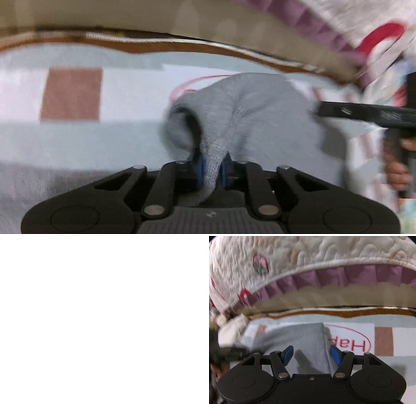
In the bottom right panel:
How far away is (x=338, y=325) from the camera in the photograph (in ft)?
0.740

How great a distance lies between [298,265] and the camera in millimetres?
173

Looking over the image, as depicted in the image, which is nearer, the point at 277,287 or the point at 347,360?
the point at 347,360

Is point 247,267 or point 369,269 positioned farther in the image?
point 247,267

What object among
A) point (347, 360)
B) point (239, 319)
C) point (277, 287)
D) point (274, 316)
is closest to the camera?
point (347, 360)

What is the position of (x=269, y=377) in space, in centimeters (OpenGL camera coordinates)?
(-2.6, -3.4, -5.0)

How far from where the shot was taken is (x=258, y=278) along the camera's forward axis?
23.5 centimetres

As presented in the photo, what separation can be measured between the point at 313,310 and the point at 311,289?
76mm

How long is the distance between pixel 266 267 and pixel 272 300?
0.138 meters

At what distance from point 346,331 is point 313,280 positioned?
0.138 meters

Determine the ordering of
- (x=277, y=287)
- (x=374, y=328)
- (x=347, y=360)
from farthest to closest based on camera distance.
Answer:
(x=277, y=287) > (x=374, y=328) > (x=347, y=360)

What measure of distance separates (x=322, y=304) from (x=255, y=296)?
250 mm

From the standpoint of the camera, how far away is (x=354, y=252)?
0.375 feet

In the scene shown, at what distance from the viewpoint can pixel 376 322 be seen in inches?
7.25

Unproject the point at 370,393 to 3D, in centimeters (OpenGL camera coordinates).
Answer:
(3.3, -3.8, -3.4)

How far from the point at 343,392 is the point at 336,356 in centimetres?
6.7

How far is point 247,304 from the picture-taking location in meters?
0.359

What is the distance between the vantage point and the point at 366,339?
7.05 inches

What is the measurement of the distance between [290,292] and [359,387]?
10.51 inches

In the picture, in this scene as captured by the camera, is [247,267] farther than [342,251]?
Yes

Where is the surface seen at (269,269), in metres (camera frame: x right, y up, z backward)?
(-0.105, 0.141, -0.198)

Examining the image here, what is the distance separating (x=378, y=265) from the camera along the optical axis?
0.112 metres

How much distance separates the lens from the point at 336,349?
11.2cm
